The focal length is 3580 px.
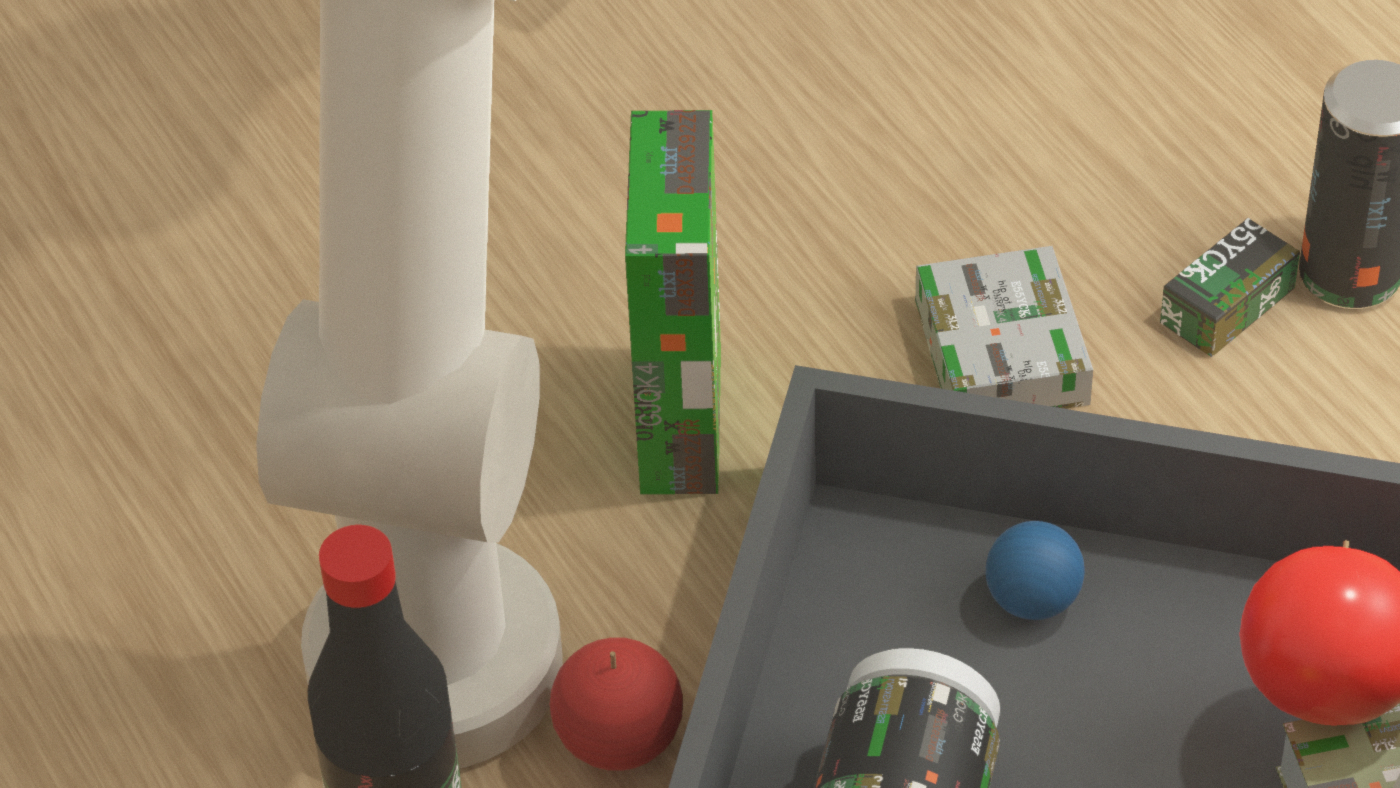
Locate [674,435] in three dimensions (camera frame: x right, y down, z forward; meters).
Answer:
(-0.012, 0.020, 1.744)

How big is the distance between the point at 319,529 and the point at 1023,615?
1.153 ft

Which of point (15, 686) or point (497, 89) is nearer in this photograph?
point (15, 686)

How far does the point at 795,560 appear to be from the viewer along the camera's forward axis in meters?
1.75

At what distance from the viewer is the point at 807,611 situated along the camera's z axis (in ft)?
5.66

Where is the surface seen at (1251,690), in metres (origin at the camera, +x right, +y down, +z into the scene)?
(0.260, 0.140, 1.686)

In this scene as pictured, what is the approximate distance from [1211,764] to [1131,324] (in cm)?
27.9

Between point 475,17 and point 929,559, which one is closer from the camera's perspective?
point 475,17

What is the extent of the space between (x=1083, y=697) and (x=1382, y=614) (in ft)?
0.55

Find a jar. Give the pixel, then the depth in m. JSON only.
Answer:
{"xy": [912, 725], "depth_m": 1.585}

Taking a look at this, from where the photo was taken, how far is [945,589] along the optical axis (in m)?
1.73

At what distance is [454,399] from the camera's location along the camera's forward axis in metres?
1.52

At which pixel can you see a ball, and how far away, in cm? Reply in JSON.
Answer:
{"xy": [1035, 570], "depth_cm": 168.4}

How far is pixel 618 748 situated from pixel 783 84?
1.569 feet

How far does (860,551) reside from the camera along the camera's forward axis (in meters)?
1.75

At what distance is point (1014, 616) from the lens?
5.640ft

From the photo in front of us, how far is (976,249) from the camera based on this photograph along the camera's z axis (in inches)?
74.13

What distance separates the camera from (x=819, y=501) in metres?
1.77
